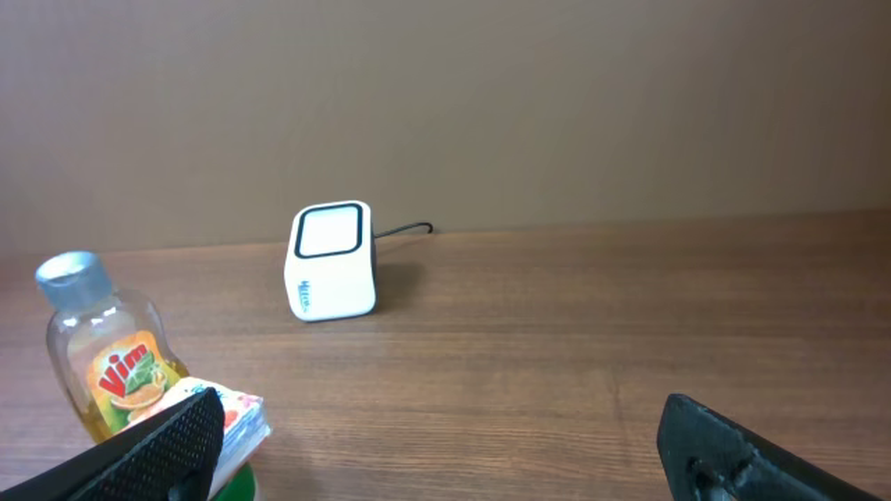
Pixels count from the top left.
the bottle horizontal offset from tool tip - 7.9 inches to the left
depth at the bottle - 10.9 inches
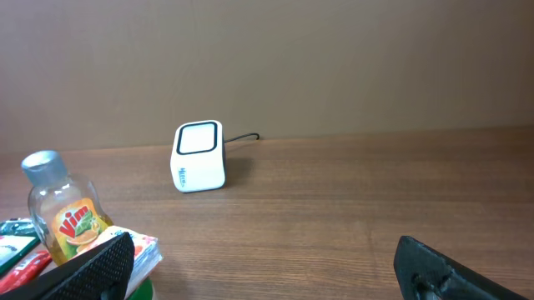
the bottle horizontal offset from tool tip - 7.9 inches to the left
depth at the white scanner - 17.9 inches
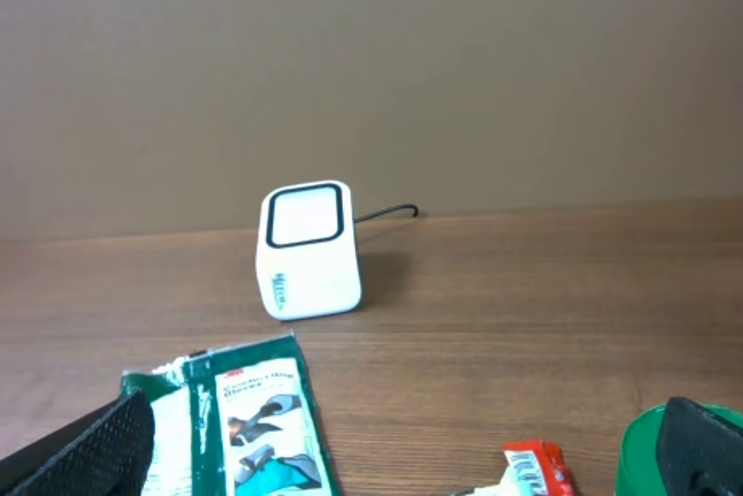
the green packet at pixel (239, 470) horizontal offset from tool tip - 3.9 inches to the left
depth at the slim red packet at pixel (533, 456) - 11.6 inches
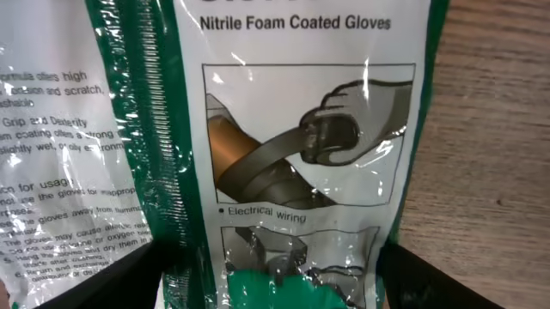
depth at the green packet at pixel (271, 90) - 2.8 inches
